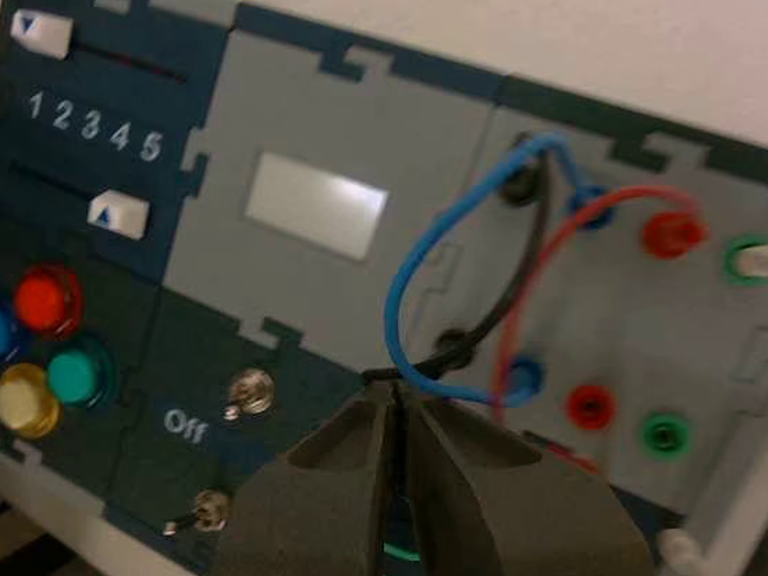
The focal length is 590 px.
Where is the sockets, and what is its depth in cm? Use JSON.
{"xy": [592, 405], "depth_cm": 18.6}
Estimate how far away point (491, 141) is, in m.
0.189
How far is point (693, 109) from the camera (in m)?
0.252
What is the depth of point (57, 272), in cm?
24.4
